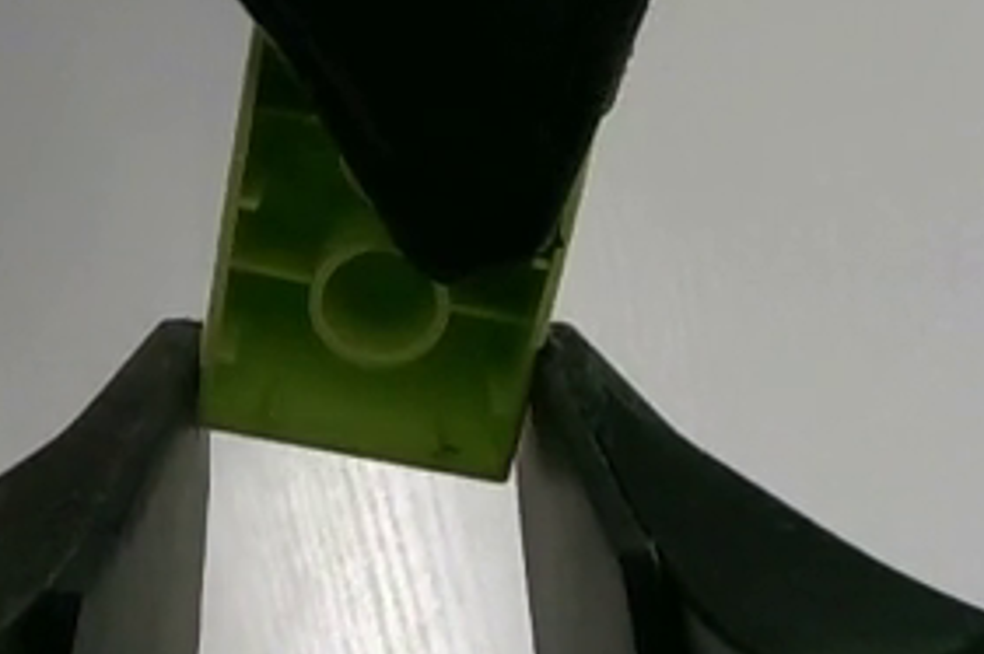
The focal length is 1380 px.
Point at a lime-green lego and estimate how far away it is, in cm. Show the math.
Position in the image: (341, 347)
Edges: (226, 231), (553, 294)
Apparent span = √((553 − 226)² + (294 − 231)²) = 333 px
True span ≈ 3.1 cm
Depth = focal length × true span / apparent span = 1380 × 3.1 / 333 = 12.8 cm
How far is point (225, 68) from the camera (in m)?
0.365
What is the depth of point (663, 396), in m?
0.378
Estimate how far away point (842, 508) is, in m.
0.383
